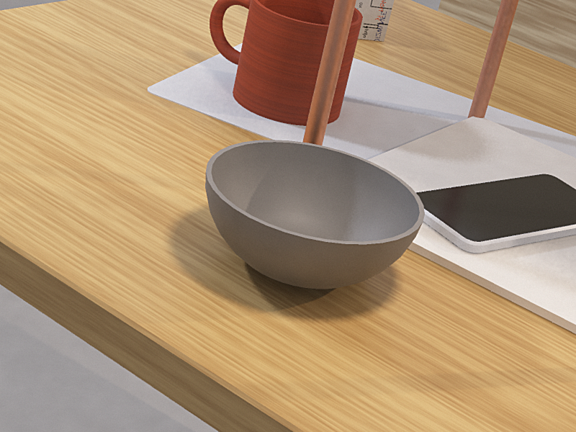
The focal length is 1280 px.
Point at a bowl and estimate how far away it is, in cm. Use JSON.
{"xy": [310, 207], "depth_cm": 76.9}
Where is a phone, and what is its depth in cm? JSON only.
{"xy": [502, 212], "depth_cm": 82.0}
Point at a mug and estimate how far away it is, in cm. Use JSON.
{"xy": [283, 56], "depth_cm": 89.5}
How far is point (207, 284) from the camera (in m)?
0.69
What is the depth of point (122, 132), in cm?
84.6
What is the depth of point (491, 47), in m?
0.97
